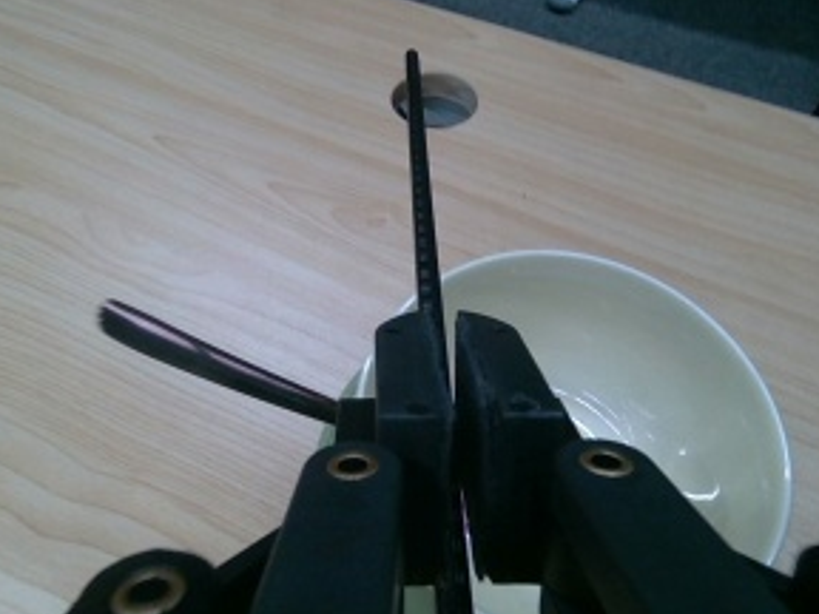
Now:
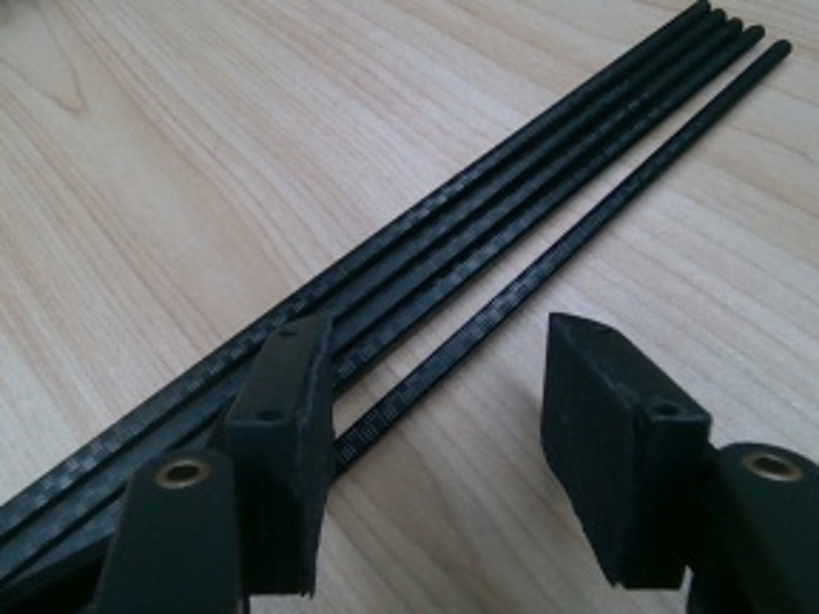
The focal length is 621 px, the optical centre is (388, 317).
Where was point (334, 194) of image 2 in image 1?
out of view
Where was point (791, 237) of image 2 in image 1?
out of view
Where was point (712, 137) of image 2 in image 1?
out of view
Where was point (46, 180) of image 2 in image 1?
out of view
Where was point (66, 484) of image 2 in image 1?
out of view
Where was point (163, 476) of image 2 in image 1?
on the gripper
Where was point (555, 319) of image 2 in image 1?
on the gripper
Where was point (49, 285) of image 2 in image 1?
out of view
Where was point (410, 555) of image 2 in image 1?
out of view
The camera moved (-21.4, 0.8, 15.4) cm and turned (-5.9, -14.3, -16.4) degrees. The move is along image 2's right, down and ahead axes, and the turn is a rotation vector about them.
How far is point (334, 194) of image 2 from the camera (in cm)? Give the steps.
In image 1: out of view, so can't triangulate
Depth by eye ~ 13.7 cm
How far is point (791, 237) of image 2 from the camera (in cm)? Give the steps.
In image 1: out of view, so can't triangulate
Depth by eye ~ 12.4 cm
